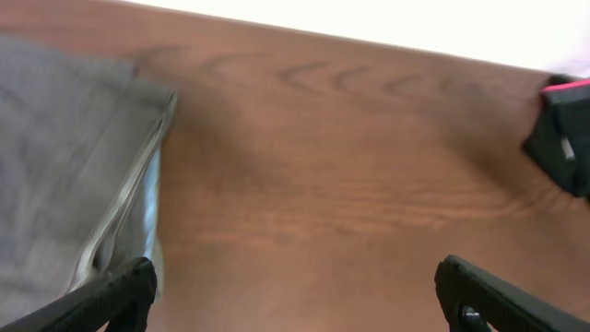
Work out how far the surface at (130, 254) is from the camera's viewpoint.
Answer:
About 271mm
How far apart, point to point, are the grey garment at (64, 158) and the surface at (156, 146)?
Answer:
About 79mm
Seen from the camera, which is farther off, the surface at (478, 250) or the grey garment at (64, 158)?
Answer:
The surface at (478, 250)
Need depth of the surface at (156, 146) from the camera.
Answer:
About 310mm
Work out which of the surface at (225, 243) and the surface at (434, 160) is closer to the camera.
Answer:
The surface at (225, 243)
